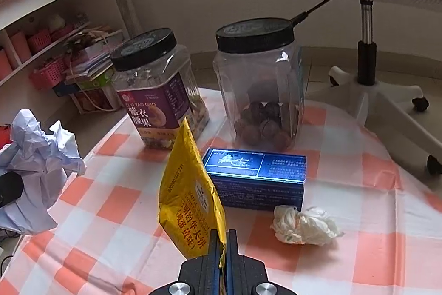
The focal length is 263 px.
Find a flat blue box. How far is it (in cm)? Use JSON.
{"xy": [258, 173], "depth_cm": 24.5}
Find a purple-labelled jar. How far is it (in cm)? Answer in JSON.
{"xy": [160, 96], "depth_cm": 32.0}
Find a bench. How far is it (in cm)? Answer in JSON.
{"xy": [373, 249], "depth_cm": 21.8}
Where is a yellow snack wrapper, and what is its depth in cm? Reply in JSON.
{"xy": [188, 194], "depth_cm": 17.0}
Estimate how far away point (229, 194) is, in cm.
27.1
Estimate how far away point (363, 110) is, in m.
0.586
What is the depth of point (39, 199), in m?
0.155
